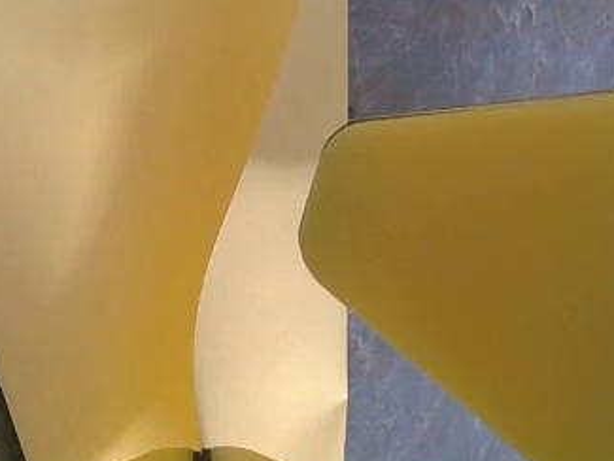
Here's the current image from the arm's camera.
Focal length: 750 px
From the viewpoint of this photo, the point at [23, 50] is 0.081 meters away.
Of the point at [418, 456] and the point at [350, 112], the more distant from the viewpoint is the point at [418, 456].
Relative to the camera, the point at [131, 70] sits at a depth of 0.095 meters.
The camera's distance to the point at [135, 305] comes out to 0.104 meters.
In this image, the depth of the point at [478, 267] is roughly 0.064 meters.
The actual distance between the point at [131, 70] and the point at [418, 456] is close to 0.146 meters.
